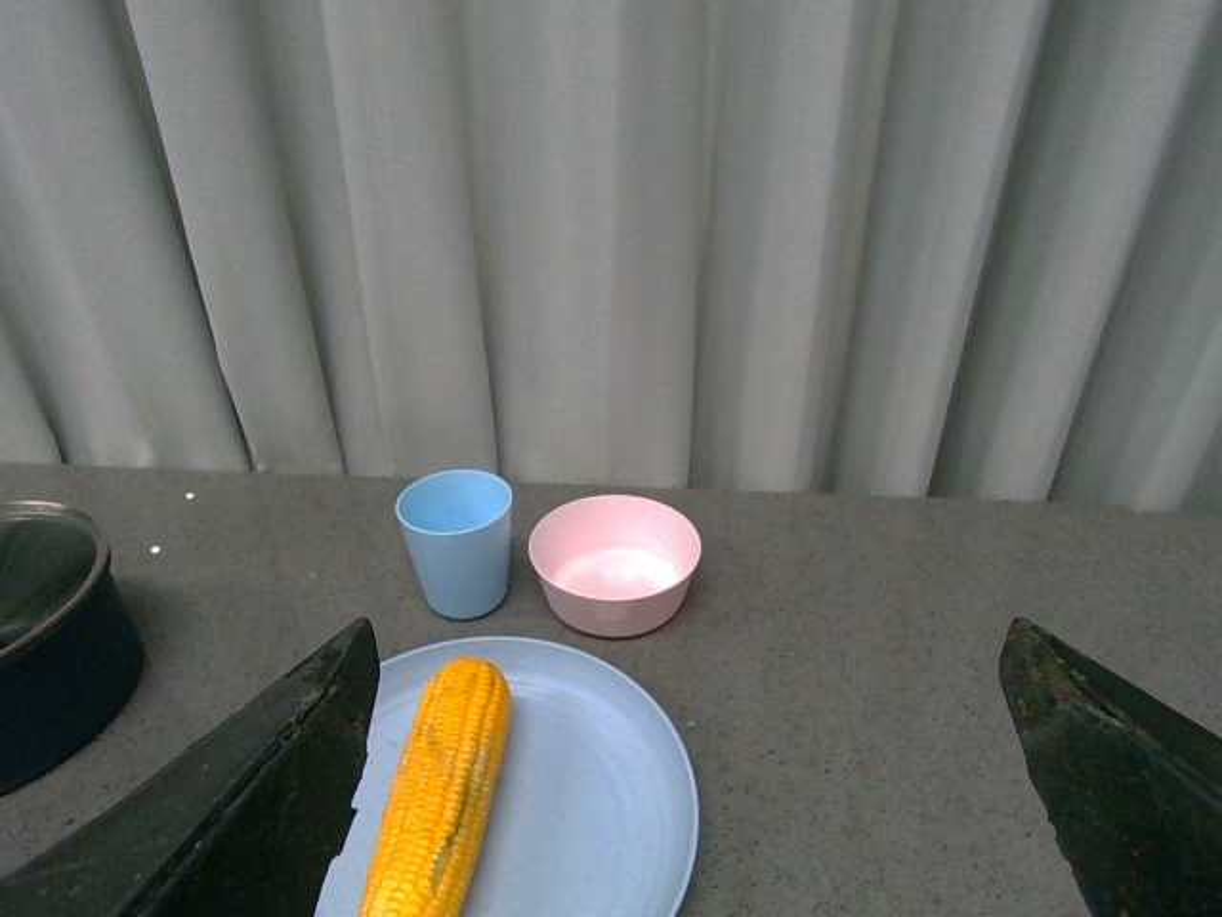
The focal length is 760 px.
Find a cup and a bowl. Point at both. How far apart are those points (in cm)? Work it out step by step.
Cup: at (472, 501), depth ≈ 55.2 cm
Bowl: at (613, 554), depth ≈ 58.5 cm
Difference across the image ≈ 11.1 cm
Depth difference = 58.5 - 55.2 = 3.3 cm
Straight-line distance = √(difference across the image² + depth difference²) = √(11.1² + 3.3²) = 11.6 cm
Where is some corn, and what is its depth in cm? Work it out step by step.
Pixel: (440, 803)
Edges: (394, 781), (489, 806)
Span in the image = √((489 - 394)² + (806 - 781)²) = 98 px
Actual span ≈ 4.7 cm
Depth = focal length × actual span / span in the image = 760 × 4.7 / 98 = 36.4 cm
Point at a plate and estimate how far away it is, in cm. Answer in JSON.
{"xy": [596, 810], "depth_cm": 39.6}
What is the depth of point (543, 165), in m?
0.550
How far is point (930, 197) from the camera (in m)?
0.560
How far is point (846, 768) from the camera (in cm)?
42.5
